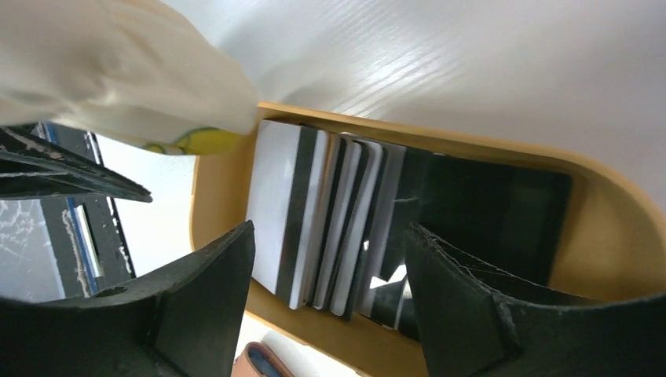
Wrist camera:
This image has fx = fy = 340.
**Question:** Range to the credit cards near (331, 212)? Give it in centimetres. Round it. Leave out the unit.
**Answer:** 16

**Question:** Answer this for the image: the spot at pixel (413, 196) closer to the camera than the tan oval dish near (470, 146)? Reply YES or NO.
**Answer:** NO

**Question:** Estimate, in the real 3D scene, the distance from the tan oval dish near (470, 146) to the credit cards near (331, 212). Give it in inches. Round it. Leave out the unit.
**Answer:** 3

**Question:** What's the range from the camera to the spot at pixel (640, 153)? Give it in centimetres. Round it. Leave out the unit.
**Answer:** 12

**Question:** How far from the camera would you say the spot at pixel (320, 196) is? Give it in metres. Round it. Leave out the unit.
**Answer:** 0.16

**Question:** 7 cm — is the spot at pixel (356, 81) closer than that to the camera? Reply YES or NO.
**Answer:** NO

